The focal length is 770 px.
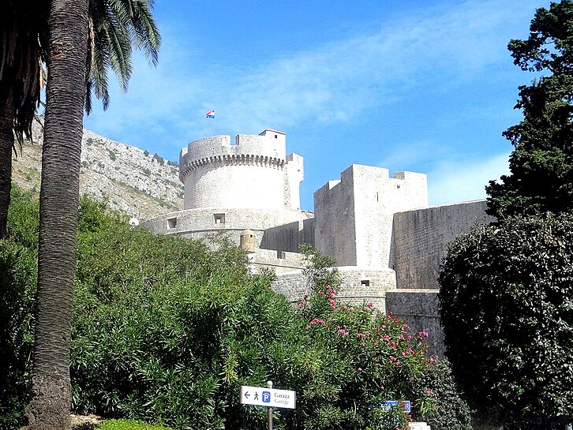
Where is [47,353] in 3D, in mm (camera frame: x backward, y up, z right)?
(-9764, -1760, -3024)

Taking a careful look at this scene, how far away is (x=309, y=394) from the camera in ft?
44.9

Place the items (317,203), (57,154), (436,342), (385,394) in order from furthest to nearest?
1. (317,203)
2. (436,342)
3. (385,394)
4. (57,154)

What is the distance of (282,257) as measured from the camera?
110ft

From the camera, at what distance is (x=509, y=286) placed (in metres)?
14.8

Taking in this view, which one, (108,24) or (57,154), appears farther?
(108,24)

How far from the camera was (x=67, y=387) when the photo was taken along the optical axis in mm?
9847

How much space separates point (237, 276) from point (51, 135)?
1201 cm

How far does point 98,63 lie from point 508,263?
29.0 feet

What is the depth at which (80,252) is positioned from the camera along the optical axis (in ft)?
59.2

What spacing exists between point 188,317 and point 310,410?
3023 millimetres

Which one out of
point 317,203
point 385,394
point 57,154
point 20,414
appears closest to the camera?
point 57,154

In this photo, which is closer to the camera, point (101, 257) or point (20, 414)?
point (20, 414)

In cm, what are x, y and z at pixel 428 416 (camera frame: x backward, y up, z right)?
(-2043, -537, 379)

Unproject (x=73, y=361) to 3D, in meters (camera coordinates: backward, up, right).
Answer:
(-13.05, -2.49, -3.60)

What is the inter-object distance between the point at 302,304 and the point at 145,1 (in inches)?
305

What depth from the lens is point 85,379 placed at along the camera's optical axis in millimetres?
13411

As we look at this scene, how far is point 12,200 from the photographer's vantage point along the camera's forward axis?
25.2 m

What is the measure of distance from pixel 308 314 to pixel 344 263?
1530 centimetres

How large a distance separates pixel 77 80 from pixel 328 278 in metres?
14.3

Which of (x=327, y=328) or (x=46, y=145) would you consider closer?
(x=46, y=145)

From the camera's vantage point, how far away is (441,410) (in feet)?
67.5

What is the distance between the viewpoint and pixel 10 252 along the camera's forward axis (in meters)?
13.0
